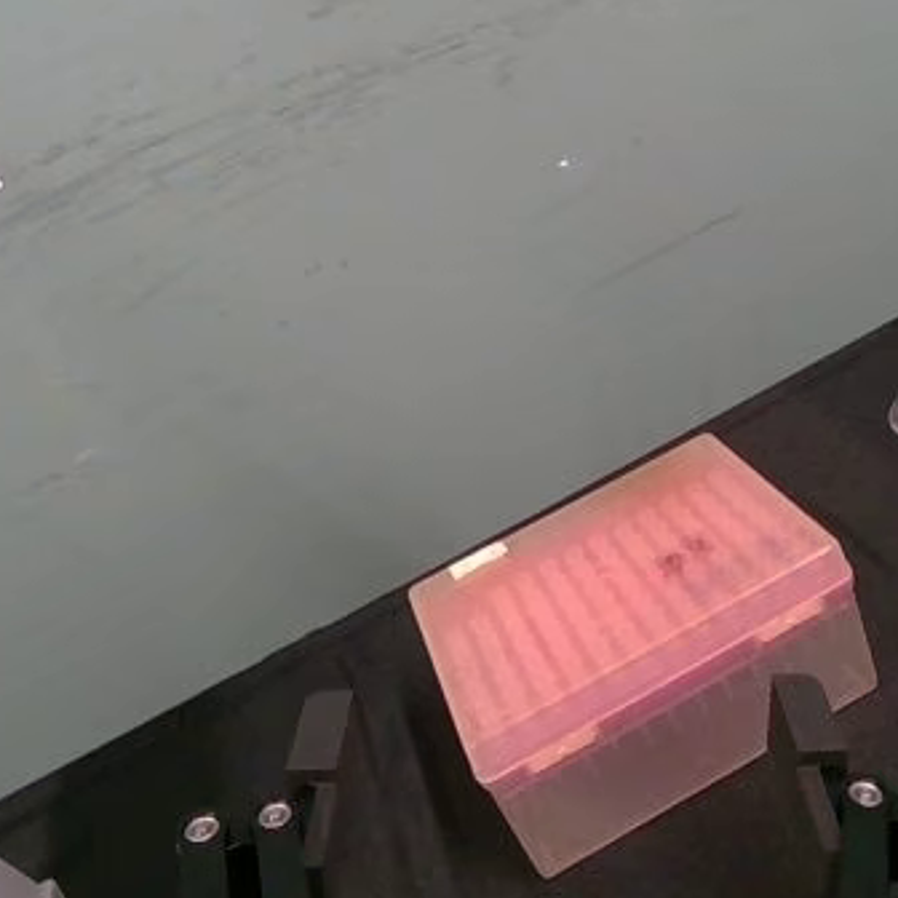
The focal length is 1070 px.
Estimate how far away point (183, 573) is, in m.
0.669
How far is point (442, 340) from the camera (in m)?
0.674
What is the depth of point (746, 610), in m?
0.281
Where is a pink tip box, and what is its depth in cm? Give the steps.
Pixel: (640, 645)
Opposite edges: (462, 743), (838, 540)
Span in pixels = sqrt((838 - 462)^2 + (743 - 540)^2) = 427 px
Actual span: about 11.4 cm
Distance = focal length * actual span / span in pixels = 1070 * 11.4 / 427 = 28.6 cm
